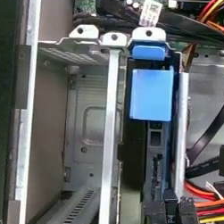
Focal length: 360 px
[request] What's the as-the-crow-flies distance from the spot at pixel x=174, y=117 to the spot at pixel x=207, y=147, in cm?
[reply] 15.2
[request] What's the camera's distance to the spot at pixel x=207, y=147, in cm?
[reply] 33.1
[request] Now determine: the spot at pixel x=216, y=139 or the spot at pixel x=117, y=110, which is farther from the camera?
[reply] spot at pixel x=216, y=139
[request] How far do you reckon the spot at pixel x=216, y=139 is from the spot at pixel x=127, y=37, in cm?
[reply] 18.6
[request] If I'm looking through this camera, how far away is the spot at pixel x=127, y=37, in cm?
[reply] 18.1
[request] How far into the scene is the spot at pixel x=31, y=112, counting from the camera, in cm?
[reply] 18.1
